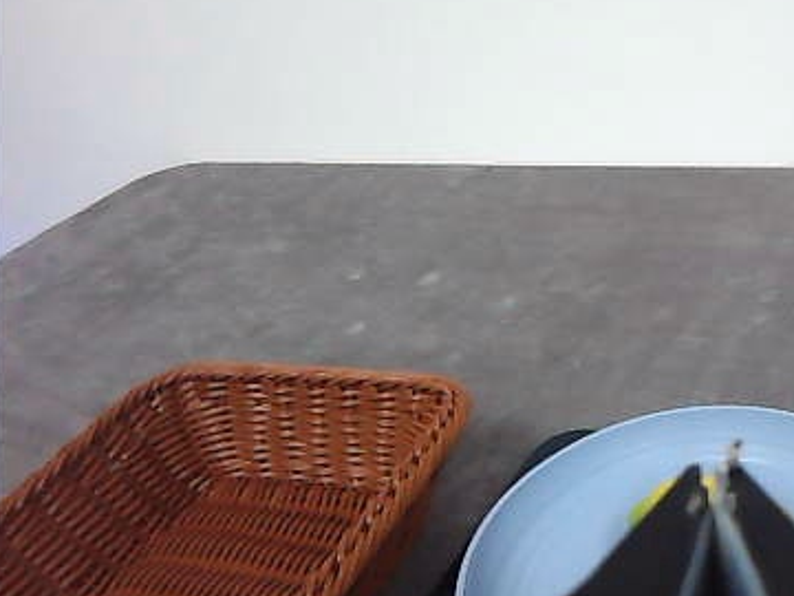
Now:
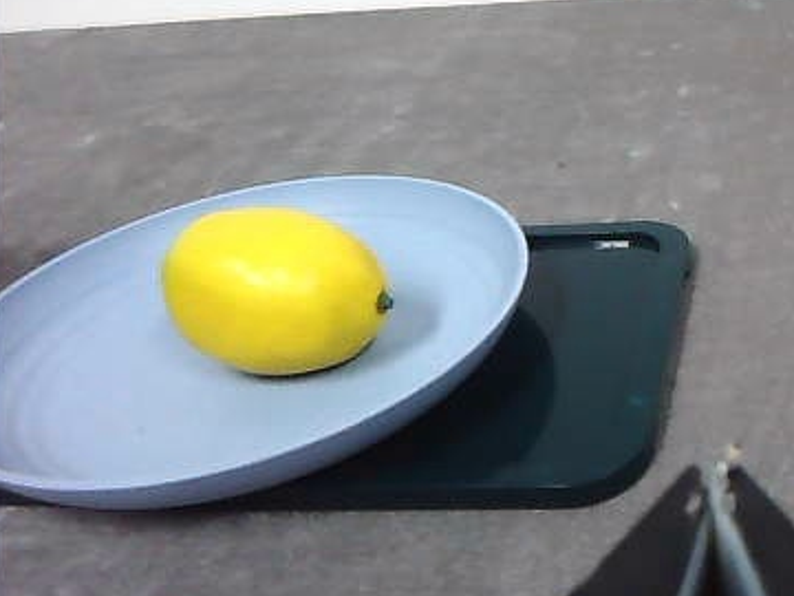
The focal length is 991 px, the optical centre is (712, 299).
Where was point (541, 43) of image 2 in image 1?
out of view
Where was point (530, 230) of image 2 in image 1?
out of view
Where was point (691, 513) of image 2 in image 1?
on the gripper
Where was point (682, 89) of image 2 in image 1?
out of view
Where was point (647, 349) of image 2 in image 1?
out of view
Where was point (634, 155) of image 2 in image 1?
out of view
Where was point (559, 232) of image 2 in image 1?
out of view
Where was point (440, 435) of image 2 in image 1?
out of view
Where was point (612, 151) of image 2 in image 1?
out of view
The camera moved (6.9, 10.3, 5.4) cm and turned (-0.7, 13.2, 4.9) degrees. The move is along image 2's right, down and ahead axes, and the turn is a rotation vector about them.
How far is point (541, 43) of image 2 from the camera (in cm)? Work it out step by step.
In image 1: out of view, so can't triangulate
Estimated depth ≈ 65.4 cm
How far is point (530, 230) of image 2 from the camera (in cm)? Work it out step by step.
In image 1: out of view, so can't triangulate
Estimated depth ≈ 43.0 cm
